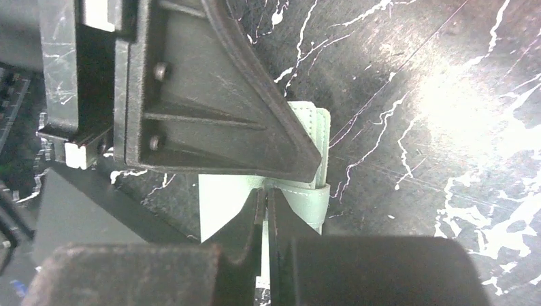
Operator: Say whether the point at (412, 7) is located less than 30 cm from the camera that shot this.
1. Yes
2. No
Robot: 1. Yes
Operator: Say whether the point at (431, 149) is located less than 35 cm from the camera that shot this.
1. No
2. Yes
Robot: 2. Yes
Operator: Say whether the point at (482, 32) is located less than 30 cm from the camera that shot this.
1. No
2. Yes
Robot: 2. Yes
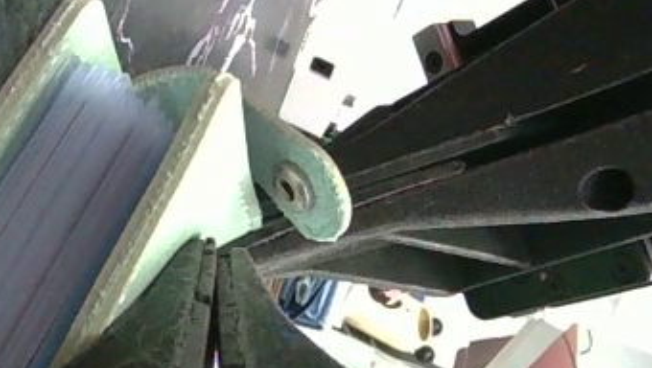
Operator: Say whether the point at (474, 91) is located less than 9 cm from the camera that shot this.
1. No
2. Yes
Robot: 1. No
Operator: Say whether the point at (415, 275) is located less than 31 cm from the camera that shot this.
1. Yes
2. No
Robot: 1. Yes
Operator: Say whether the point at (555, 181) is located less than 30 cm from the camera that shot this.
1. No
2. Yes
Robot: 2. Yes
